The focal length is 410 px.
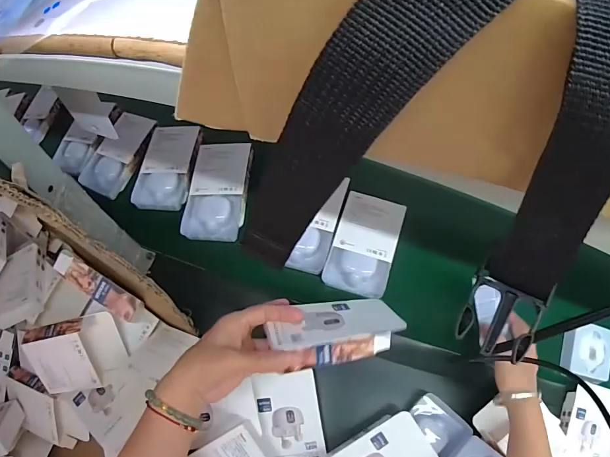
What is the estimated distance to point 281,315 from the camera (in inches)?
16.07

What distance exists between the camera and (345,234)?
1.888 feet

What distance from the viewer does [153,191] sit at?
2.128 feet

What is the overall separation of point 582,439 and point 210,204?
66.7 centimetres

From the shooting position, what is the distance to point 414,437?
1.433ft

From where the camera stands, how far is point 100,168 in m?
0.653

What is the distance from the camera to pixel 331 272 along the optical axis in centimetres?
57.4

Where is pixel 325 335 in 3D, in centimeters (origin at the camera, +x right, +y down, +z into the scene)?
(1.9, 10.2, 38.1)

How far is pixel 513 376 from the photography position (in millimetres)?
375

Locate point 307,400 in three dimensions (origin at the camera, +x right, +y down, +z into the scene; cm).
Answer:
(-0.3, 21.4, 48.2)

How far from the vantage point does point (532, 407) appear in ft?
1.146

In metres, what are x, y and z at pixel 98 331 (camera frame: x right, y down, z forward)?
(-0.266, 0.114, 0.451)

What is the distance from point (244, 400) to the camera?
45.8 centimetres
